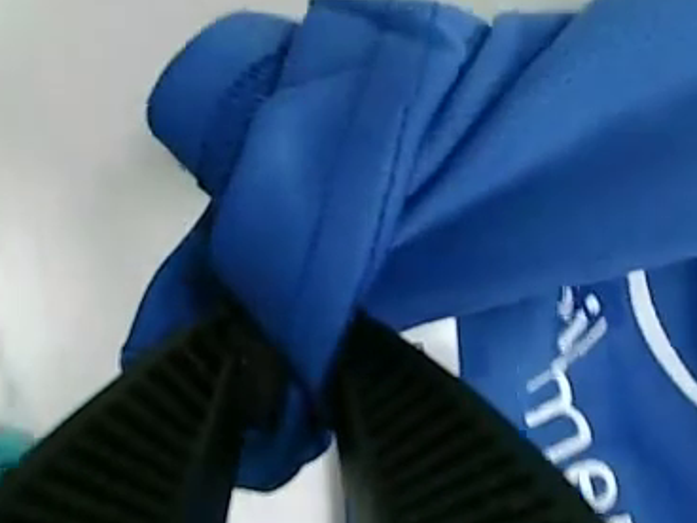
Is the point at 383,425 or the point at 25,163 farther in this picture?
the point at 25,163

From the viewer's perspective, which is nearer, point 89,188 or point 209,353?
point 209,353

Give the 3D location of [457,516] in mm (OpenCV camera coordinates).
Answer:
(11, 25, 89)

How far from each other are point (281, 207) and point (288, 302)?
1.3 centimetres

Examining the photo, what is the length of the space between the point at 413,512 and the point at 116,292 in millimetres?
113

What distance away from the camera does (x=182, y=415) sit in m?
0.103

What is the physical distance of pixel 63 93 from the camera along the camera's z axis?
6.72 inches

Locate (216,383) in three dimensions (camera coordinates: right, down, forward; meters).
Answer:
(-0.016, 0.015, 0.109)

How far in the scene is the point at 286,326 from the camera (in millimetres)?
120

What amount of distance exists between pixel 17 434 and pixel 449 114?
0.434 ft

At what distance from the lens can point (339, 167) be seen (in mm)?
115

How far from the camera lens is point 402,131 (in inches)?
4.49

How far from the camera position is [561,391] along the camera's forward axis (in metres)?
0.200

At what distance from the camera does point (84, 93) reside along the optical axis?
0.561 feet

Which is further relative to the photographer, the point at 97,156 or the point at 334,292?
the point at 97,156

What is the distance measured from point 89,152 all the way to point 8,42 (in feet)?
0.088

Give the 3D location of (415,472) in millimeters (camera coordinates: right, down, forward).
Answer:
(7, 22, 95)

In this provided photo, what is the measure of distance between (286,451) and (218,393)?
0.028 metres

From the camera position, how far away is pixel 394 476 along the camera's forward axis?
95 millimetres

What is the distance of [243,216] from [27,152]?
0.264 ft

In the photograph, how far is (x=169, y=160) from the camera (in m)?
0.176
